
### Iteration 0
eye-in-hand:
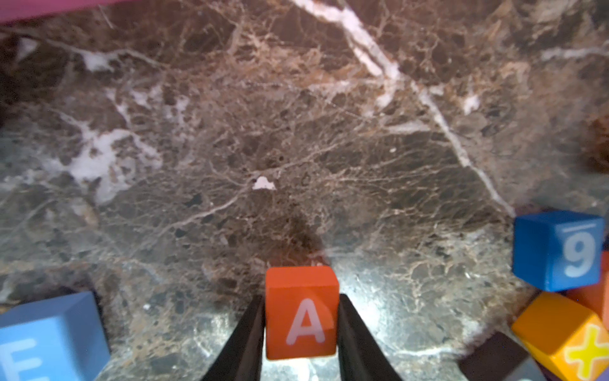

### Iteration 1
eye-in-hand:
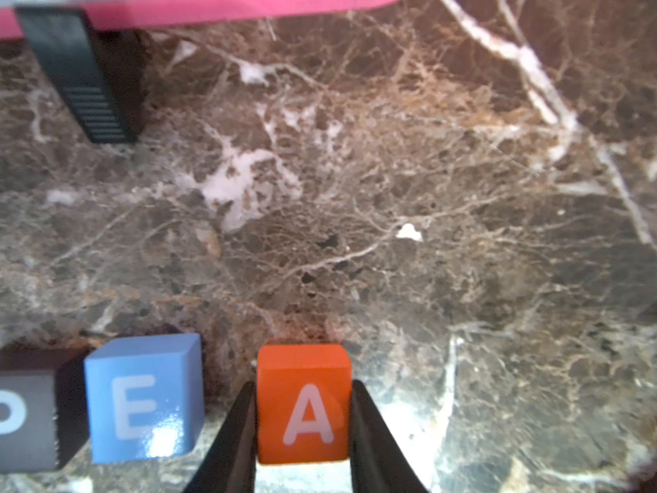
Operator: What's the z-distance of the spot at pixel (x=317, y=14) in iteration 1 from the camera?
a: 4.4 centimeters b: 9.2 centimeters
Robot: b: 9.2 centimeters
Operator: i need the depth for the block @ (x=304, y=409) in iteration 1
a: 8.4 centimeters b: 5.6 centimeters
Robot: a: 8.4 centimeters
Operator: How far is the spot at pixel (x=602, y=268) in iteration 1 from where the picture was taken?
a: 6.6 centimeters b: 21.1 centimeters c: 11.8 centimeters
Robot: c: 11.8 centimeters
